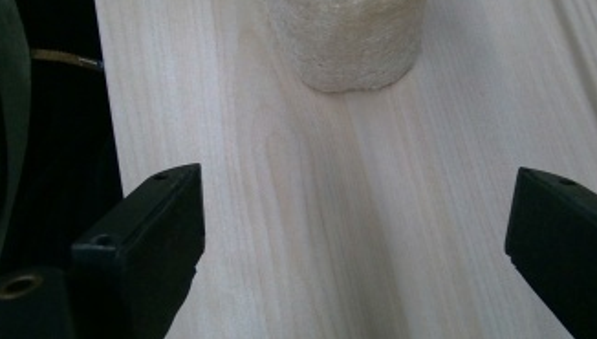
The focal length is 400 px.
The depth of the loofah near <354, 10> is 10.8 centimeters.
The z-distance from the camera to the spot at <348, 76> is 15.7 centimeters.
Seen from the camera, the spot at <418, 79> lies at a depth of 17.1 centimeters.
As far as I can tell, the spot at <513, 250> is 9.3 centimeters from the camera.
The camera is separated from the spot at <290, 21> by 13.0 centimeters.
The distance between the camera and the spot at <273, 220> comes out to 17.0 centimeters.
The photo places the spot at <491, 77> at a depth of 16.7 centimeters.
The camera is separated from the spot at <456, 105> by 16.7 centimeters.
